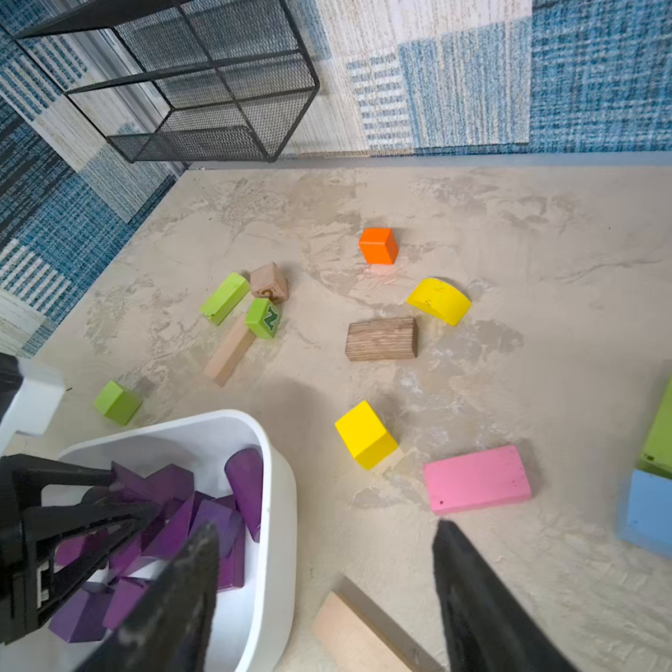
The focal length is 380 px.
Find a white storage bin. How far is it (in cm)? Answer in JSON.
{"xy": [196, 442], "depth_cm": 32.2}
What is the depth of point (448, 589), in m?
0.084
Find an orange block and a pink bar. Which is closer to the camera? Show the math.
Orange block: at (379, 248), depth ≈ 37.1 cm
Pink bar: at (473, 481), depth ≈ 24.1 cm
Compare the depths: 24.1 < 37.1
Closer to the camera: pink bar
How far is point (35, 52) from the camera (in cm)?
57.7
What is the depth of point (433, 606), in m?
0.229
